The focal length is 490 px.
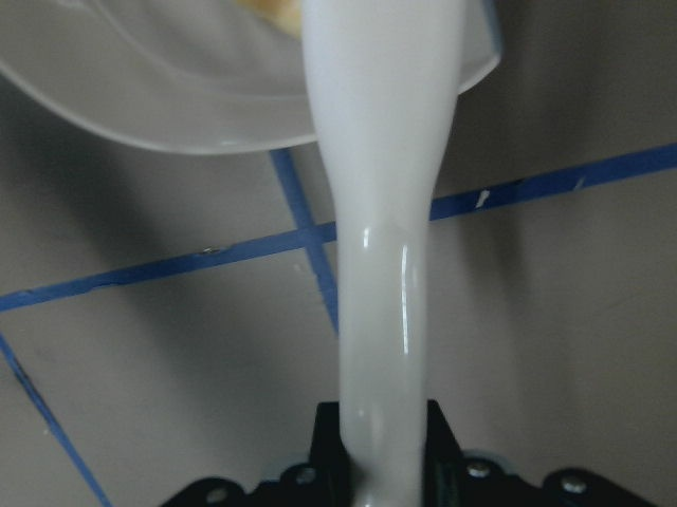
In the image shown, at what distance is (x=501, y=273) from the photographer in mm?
226

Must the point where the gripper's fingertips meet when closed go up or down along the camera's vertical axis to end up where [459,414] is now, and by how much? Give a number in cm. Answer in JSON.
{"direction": "down", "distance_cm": 2.9}

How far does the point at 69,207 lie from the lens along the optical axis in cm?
26.6

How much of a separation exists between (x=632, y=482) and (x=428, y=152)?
9.42 inches

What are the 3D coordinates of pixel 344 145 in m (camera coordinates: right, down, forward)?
(0.001, -0.028, 0.124)

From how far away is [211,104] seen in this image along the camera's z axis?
213mm

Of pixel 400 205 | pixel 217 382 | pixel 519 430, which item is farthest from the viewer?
pixel 217 382

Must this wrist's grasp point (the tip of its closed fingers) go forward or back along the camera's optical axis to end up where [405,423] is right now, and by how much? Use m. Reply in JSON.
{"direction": "back", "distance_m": 0.033}

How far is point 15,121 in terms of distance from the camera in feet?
0.822

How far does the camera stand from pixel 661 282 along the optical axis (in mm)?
211

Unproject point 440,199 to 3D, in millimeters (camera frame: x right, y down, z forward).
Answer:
(45, -25, 218)

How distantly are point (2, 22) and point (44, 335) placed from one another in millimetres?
206

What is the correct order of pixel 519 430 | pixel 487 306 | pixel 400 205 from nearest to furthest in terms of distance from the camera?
pixel 400 205, pixel 487 306, pixel 519 430

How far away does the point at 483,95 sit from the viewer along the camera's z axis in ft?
0.643

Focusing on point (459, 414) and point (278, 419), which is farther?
point (278, 419)

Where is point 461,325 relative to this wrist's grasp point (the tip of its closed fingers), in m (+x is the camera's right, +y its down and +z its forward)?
(0.048, -0.023, 0.082)

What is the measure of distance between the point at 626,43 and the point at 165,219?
21.8cm

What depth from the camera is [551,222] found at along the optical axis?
0.692ft

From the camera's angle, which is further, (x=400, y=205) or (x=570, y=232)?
(x=570, y=232)

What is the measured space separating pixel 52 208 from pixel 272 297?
13.1 cm

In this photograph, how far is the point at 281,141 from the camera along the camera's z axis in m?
0.191

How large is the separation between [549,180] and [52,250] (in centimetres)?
26.6

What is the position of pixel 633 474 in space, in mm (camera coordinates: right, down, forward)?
(155, 116, 257)

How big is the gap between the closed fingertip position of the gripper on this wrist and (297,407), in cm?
14.0

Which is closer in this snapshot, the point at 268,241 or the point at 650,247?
the point at 650,247

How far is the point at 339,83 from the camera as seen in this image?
0.120m

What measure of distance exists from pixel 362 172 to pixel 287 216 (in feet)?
0.392
